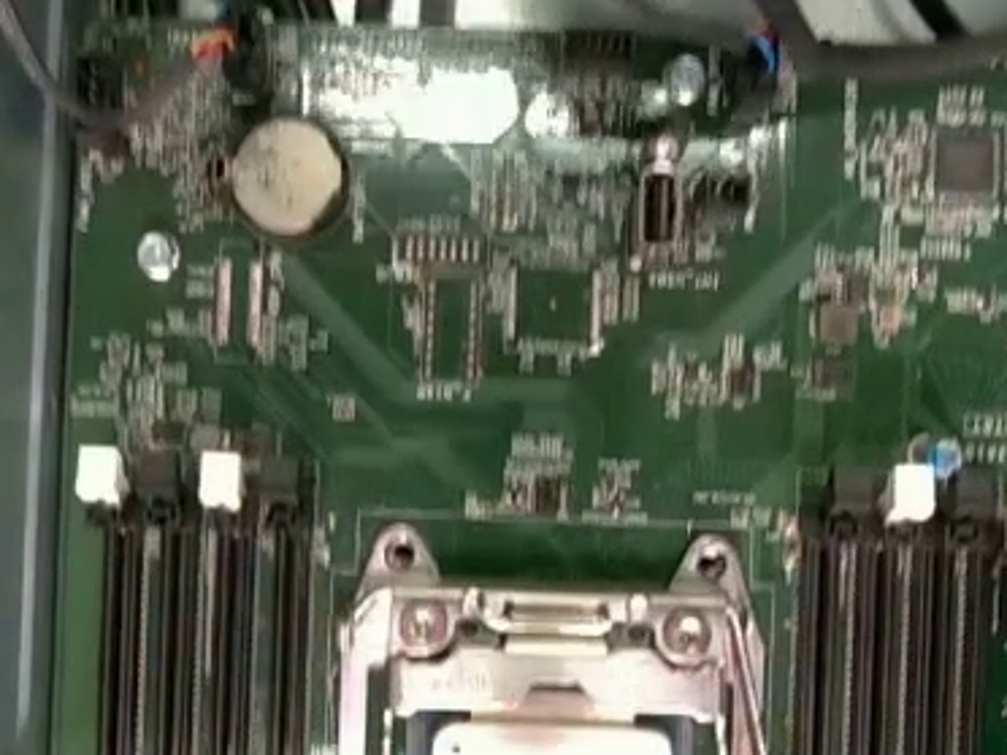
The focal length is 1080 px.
The coin battery at (x=285, y=177) and the cpu cover at (x=540, y=637) are nine centimetres apart.
Side to side, the width of the coin battery is about two centimetres.
Looking through the camera, the cpu cover is about nineteen centimetres away.
